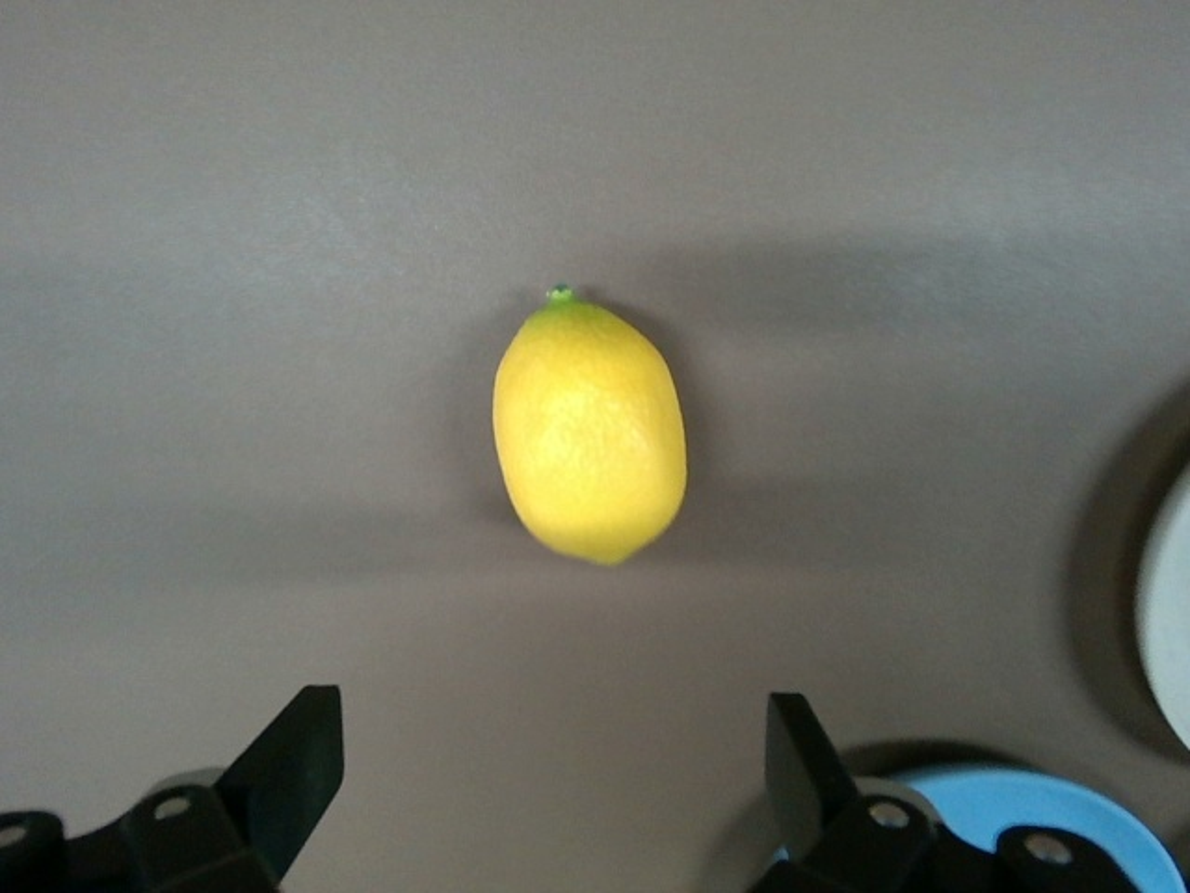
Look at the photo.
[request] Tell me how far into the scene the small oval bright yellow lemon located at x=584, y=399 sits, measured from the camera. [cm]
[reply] 21.4 centimetres
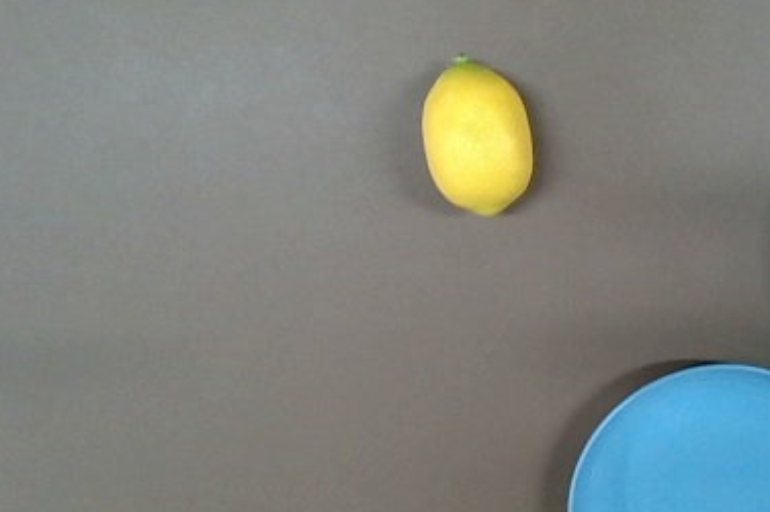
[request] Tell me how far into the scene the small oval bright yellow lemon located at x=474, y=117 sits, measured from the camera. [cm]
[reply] 43.8 centimetres
